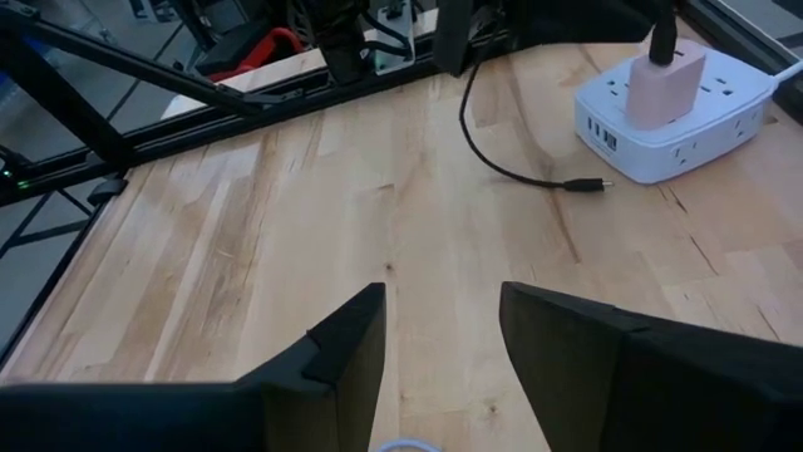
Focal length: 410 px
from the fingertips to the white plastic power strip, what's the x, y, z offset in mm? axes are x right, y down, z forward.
(164, -69, 171)
